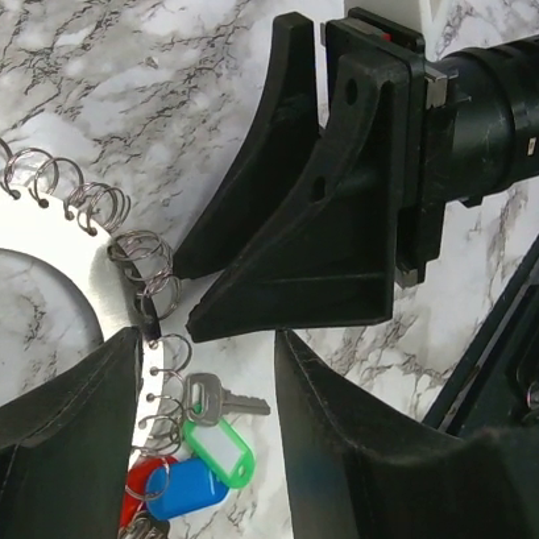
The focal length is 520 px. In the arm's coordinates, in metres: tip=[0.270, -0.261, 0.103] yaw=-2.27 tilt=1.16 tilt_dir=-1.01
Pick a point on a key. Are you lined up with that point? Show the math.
Key: at (208, 401)
Where the gripper would land, going straight down: (96, 351)
Gap right in the picture ≈ 0.057 m
Gap up in the picture ≈ -0.023 m
Picture right, in the arm's axes = (cos(yaw), sin(yaw)) = (cos(-2.27), sin(-2.27)) = (-0.644, -0.765)
Picture up, in the arm's axes = (-sin(yaw), cos(yaw)) = (0.765, -0.644)
Move = gap right * picture right + gap up * picture up = 0.057 * (-0.644, -0.765) + (-0.023) * (0.765, -0.644) = (-0.054, -0.029) m
New position = tip + move = (0.270, -0.261) + (-0.054, -0.029) = (0.216, -0.290) m
Length of the move = sqrt((-0.054)^2 + (-0.029)^2) = 0.061 m
Lined up (within 0.02 m)? 0.061 >= 0.02, so no
